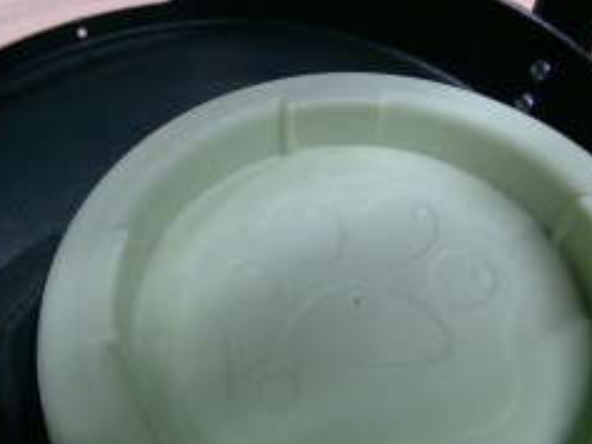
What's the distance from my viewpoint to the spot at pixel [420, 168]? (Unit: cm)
about 9 centimetres
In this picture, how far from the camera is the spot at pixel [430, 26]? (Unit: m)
about 0.22 metres
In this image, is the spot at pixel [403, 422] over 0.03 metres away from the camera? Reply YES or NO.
YES
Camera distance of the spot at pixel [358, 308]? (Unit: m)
about 0.07 metres
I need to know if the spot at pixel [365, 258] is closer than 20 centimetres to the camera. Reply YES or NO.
YES
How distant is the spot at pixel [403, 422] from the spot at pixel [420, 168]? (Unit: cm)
about 4 centimetres
